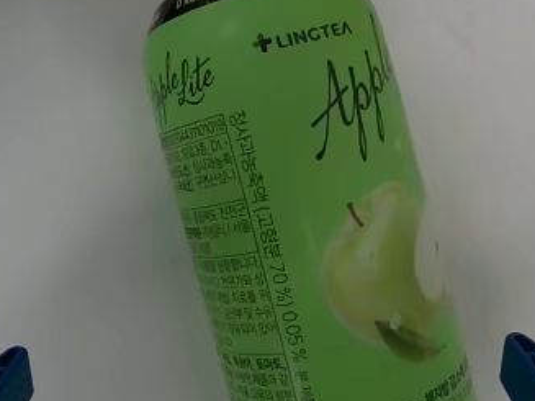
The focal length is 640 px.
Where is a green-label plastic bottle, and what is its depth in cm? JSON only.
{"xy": [285, 133], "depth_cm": 14.0}
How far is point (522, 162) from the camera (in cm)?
22.2
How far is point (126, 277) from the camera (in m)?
0.19
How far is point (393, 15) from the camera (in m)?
0.21
